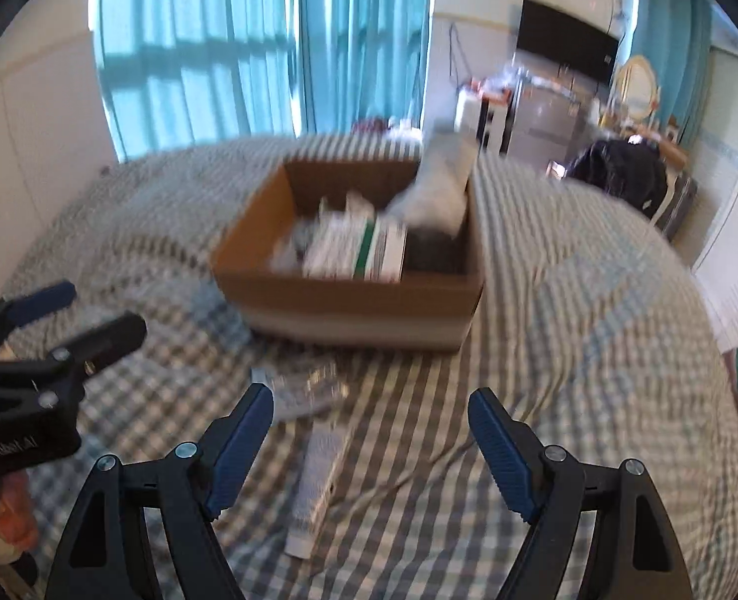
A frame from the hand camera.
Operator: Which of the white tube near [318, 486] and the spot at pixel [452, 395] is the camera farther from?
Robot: the spot at pixel [452, 395]
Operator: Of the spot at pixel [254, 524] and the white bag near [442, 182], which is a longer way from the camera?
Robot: the white bag near [442, 182]
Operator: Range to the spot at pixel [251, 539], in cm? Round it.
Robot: ~17 centimetres
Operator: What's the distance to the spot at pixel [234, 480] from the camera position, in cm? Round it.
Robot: ~7 centimetres
